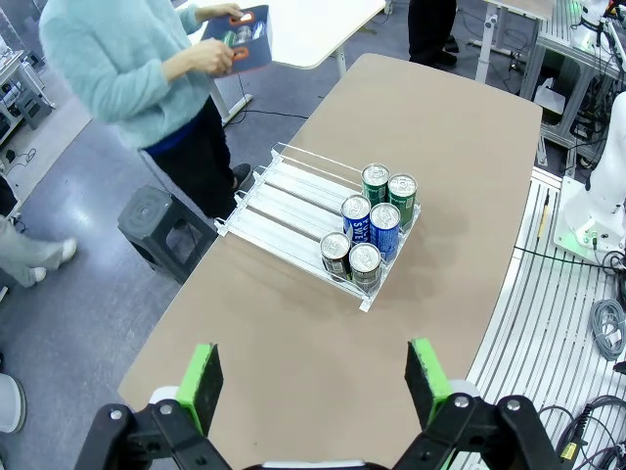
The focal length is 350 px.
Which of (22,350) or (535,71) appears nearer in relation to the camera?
(535,71)

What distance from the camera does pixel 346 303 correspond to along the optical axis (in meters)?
0.665

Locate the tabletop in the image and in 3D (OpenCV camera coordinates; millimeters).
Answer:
(323,333), at (18, 180, 644)

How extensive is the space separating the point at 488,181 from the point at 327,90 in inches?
72.12

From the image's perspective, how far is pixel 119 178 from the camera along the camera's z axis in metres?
2.211

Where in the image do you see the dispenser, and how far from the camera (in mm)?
(292, 196), 796 mm

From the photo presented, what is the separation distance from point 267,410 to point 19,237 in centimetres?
198.0

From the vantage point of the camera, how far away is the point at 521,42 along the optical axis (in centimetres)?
239.7

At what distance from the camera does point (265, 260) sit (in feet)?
2.405

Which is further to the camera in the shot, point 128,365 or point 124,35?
point 128,365

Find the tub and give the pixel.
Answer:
(259, 34)

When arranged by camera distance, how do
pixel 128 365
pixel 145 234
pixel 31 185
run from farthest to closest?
1. pixel 31 185
2. pixel 128 365
3. pixel 145 234

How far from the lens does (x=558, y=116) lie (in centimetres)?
169.2

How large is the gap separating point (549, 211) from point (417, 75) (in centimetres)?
55.1

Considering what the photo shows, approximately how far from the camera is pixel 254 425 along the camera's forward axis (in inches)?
22.75

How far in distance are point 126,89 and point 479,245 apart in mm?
862

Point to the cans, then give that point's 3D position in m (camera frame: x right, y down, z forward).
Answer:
(384, 227), at (0.116, -0.016, 0.569)

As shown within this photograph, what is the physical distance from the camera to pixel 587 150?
1611mm

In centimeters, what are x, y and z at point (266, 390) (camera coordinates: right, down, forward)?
(-8.8, 28.3, 60.7)

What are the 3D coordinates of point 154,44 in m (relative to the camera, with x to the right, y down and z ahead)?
(-0.405, -0.488, 0.733)

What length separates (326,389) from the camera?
595 mm
